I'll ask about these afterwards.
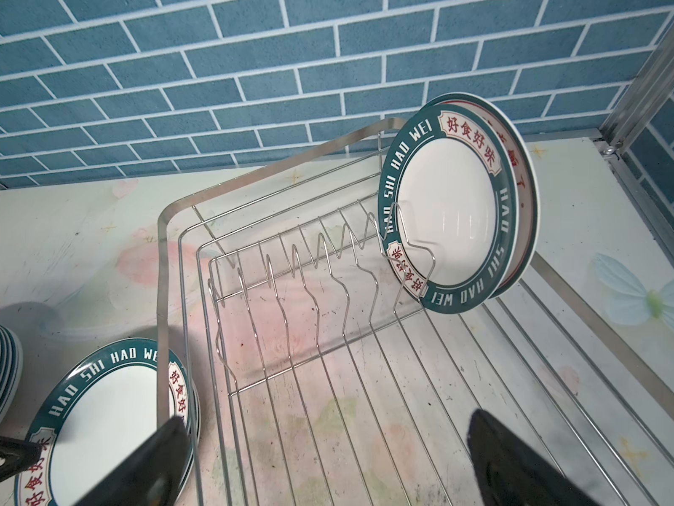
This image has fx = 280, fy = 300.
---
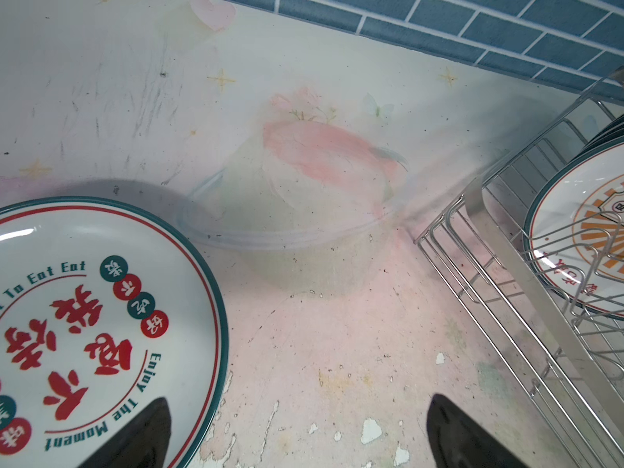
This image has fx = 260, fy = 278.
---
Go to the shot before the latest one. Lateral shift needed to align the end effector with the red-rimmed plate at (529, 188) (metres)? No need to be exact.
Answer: Right: 0.14 meters
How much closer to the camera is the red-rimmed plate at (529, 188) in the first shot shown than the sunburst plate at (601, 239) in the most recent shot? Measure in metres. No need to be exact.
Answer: 0.06 meters
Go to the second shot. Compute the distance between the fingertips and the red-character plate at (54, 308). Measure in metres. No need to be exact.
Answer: Approx. 0.19 meters
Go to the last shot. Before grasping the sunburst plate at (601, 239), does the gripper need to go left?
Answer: No
